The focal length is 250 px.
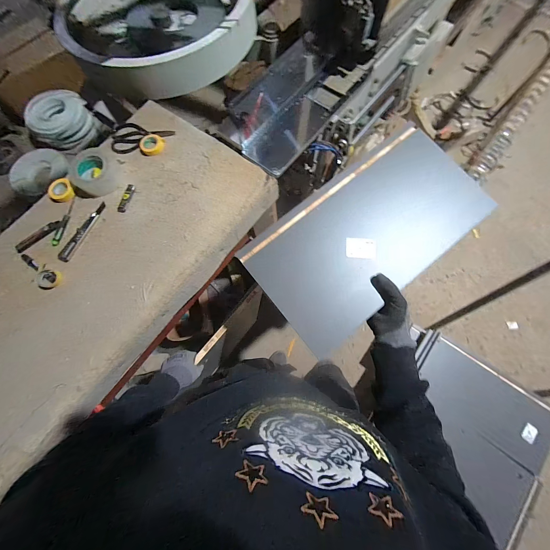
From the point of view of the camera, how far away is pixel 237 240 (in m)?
0.727

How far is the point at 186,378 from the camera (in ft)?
1.953

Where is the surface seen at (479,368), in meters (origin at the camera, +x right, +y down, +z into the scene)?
(0.941, 0.431, 1.134)

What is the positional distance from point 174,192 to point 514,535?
5.448 ft

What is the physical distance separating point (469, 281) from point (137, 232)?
192.5 cm

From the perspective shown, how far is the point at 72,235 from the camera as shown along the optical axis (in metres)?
0.671

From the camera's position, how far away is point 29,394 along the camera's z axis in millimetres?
576

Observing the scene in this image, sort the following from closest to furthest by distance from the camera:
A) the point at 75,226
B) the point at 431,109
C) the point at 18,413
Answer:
the point at 18,413 < the point at 75,226 < the point at 431,109

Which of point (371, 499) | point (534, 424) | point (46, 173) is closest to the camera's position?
point (371, 499)

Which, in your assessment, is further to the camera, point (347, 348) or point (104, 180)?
point (347, 348)

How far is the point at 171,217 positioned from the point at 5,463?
650 millimetres

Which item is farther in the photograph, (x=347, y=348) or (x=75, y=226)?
(x=347, y=348)

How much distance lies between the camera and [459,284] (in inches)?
63.68

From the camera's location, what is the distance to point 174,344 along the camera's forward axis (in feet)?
3.777

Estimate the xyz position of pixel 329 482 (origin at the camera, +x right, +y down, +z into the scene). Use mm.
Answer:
(50, 190, 225)

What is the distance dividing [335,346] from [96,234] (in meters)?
1.381

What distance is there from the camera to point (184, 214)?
0.682 meters

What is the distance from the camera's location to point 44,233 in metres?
0.673

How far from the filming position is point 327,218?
2.948ft

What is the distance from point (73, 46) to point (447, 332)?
2275 millimetres

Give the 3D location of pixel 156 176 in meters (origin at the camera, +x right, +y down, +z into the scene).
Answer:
(-0.346, -0.288, 0.720)

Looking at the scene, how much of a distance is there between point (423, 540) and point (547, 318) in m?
2.161

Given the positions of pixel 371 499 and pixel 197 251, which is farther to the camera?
pixel 197 251
